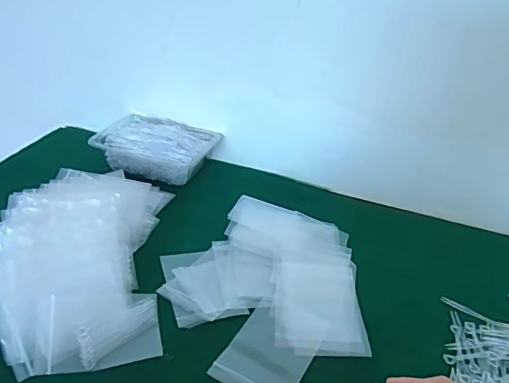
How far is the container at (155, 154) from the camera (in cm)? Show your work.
Edges: (89, 137), (200, 168)
Real size ~ 18.4 cm
Size in pixels = sqrt((200 - 89)**2 + (168 - 137)**2) = 115 px
Focal length ~ 490 px
Depth = focal length * real size / size in pixels = 490 * 18.4 / 115 = 78.4 cm
